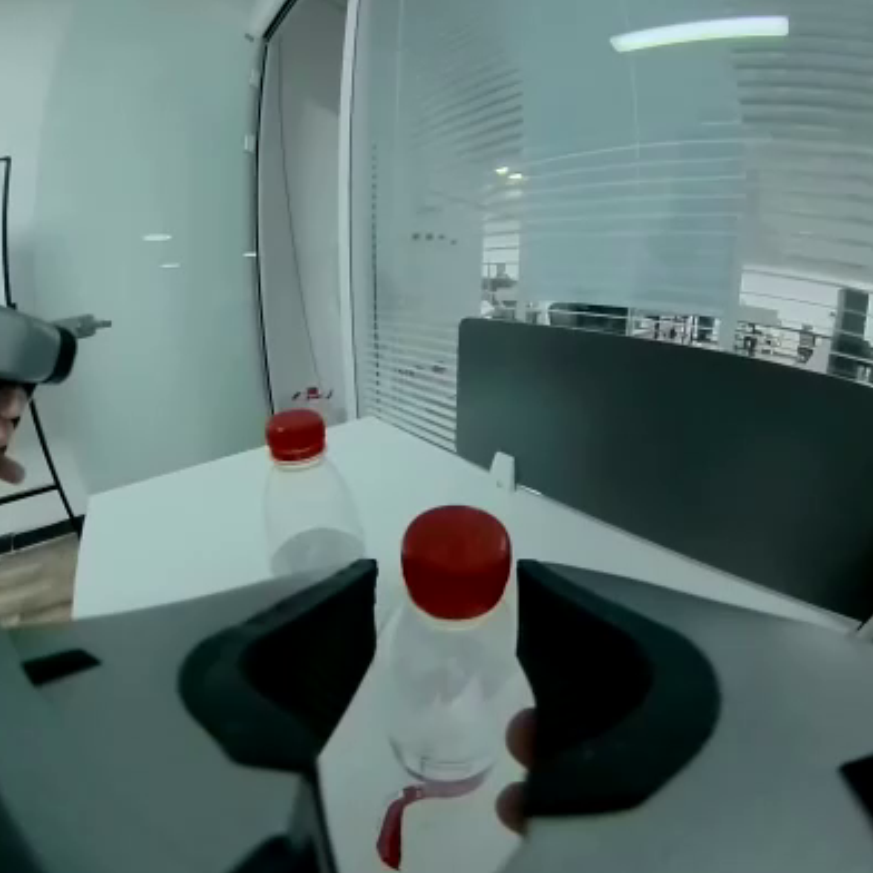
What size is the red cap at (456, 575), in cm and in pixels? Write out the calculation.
Physical size ~ 2.9 cm
Edges: (456, 506), (456, 618)
Size in pixels = 618 - 506 = 112 px
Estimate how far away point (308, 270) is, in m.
1.783
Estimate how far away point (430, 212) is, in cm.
59.8
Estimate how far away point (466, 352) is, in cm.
51.8
